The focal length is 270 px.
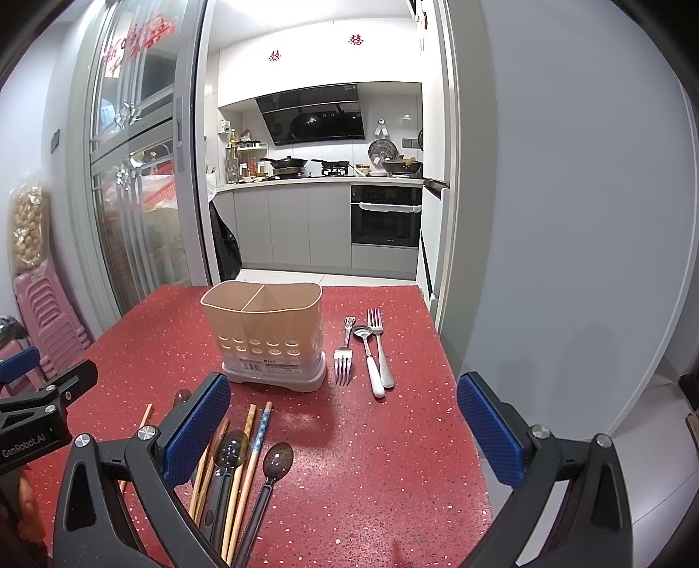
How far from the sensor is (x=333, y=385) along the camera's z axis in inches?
14.36

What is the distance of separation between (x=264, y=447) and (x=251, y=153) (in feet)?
8.757

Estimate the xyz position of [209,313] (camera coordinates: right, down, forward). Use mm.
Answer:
(-169, 18, 311)

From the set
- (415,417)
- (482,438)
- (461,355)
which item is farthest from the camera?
(461,355)

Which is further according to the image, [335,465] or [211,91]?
[211,91]

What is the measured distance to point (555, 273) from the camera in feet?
1.334

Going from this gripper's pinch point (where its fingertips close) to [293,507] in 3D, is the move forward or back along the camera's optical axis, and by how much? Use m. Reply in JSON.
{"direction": "forward", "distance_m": 0.073}

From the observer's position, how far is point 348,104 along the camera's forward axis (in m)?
1.791

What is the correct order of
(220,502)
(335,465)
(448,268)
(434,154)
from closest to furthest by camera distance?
1. (220,502)
2. (335,465)
3. (448,268)
4. (434,154)

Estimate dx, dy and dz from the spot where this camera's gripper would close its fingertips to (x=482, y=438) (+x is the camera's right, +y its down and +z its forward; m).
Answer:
(0.050, 0.015, -0.050)

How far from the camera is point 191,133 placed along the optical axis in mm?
521

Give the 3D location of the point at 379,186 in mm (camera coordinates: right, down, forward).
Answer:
(268, -806, 1801)

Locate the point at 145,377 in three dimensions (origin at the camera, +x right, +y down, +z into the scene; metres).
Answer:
(-0.338, 0.135, 0.356)

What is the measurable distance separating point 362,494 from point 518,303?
451 mm

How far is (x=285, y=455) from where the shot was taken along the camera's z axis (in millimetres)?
259

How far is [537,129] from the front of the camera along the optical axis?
307 mm

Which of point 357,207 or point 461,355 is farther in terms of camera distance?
point 357,207

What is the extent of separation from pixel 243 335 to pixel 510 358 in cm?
54.7

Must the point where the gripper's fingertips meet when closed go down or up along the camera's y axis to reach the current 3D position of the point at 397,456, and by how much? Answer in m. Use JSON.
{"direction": "down", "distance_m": 0.138}

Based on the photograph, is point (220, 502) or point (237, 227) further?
point (237, 227)

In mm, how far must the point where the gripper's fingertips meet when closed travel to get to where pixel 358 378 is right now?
261

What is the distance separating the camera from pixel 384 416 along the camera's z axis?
12.23 inches

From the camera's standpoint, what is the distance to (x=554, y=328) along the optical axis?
1.474 feet

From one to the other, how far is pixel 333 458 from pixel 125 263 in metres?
1.113

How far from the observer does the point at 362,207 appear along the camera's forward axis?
1859 millimetres

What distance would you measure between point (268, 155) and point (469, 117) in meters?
2.448

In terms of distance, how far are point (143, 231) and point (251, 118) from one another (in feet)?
7.003
